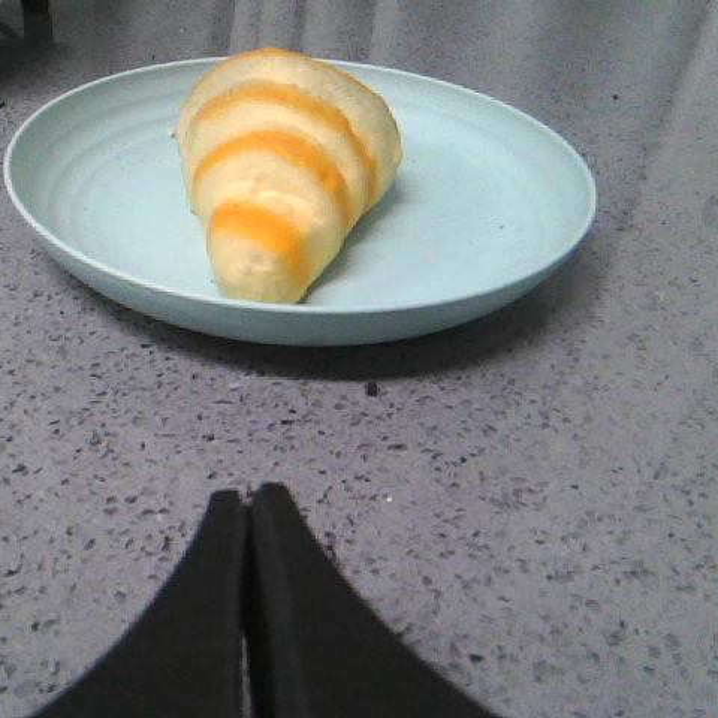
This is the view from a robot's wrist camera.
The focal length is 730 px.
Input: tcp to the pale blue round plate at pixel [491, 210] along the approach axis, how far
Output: Close to 7.1in.
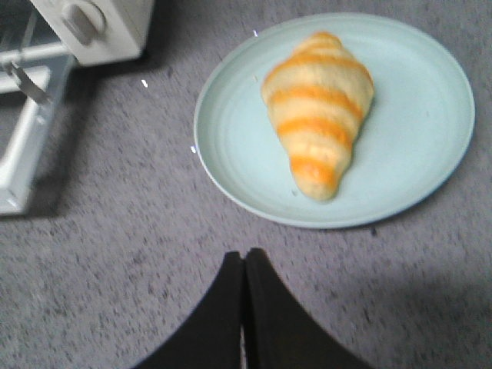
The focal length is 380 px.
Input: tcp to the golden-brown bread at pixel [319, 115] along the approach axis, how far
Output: Close to 6.3in.
